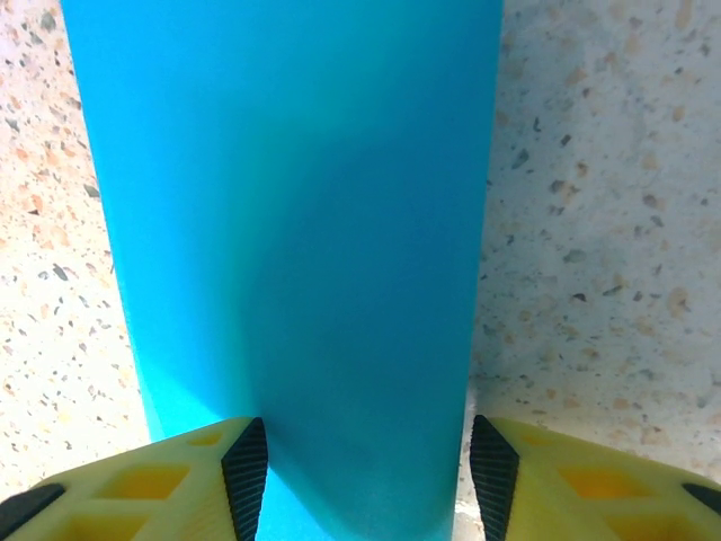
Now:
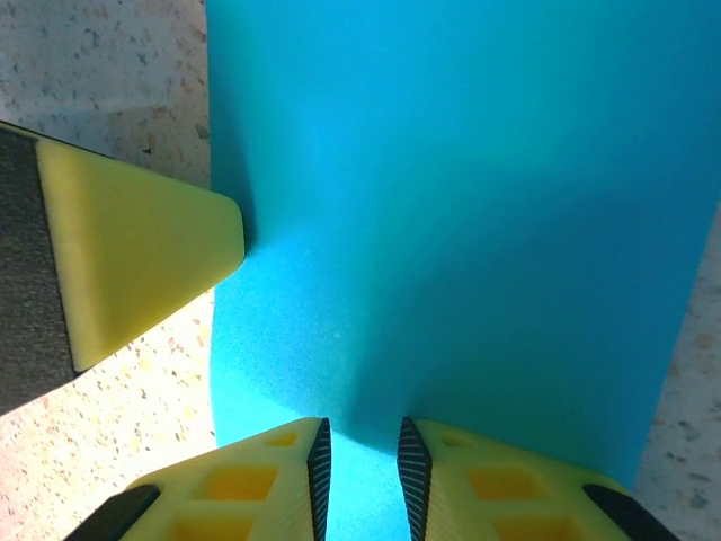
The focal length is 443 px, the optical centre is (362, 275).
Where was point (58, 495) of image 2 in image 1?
out of view
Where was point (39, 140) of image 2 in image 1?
moved
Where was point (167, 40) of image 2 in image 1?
[38, 106]
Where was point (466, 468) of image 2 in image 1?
on the gripper
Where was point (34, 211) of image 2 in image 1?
out of view
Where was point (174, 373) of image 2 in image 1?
[99, 418]
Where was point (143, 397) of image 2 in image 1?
[68, 448]
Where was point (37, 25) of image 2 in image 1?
out of view
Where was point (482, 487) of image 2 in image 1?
on the gripper
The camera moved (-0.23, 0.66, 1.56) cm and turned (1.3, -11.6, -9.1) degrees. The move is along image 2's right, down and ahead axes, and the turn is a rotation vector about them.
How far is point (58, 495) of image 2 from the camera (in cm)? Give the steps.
Match in image 1: out of view, so can't triangulate
Depth by eye ~ 19.2 cm
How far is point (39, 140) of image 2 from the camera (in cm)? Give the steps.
Match in image 1: it moved, so can't triangulate
Depth by eye ~ 6.1 cm
